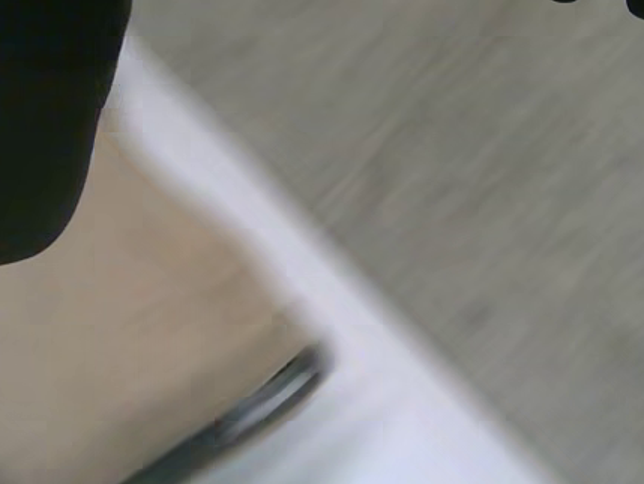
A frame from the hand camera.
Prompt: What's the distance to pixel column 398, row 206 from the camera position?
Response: It's about 65.1 centimetres away.

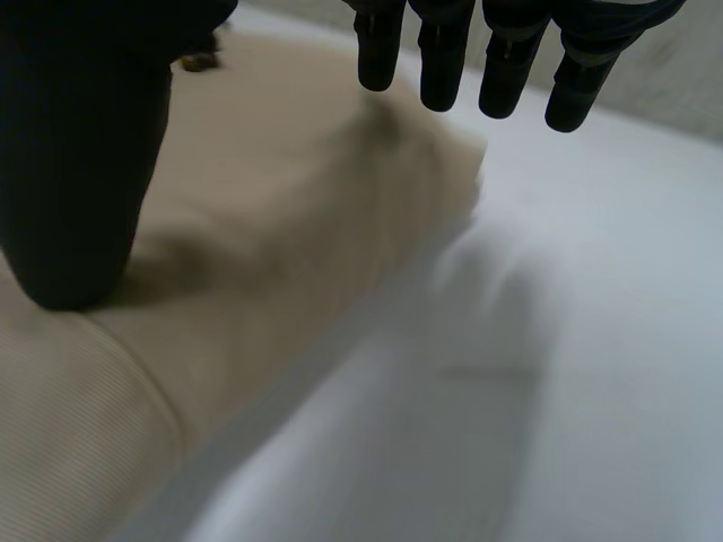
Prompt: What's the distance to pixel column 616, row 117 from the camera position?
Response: It's about 52.4 centimetres away.

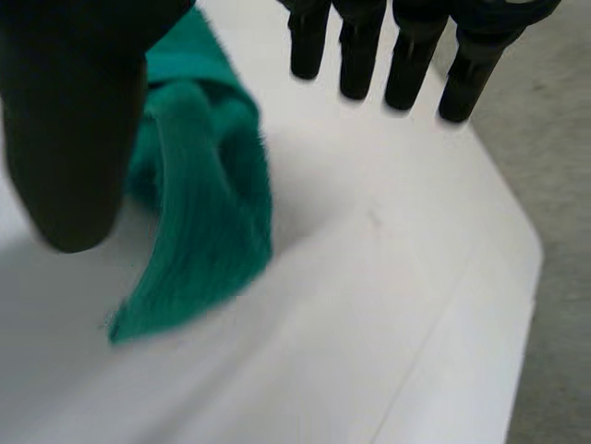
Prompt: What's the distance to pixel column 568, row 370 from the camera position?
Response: It's about 68.6 centimetres away.

